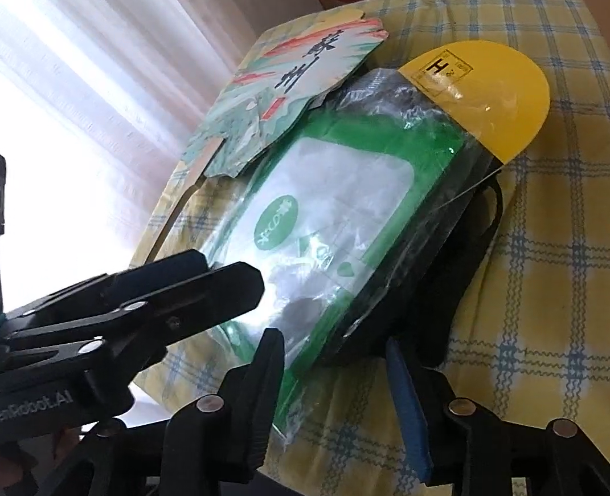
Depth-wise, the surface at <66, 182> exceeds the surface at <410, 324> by 25 cm.
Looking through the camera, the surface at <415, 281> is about 12 cm away.
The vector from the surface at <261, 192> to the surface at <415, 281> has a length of 10 cm.
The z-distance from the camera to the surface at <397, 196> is 13 cm.
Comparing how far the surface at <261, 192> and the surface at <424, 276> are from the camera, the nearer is the surface at <424, 276>.
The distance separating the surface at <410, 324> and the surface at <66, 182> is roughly 45 cm.
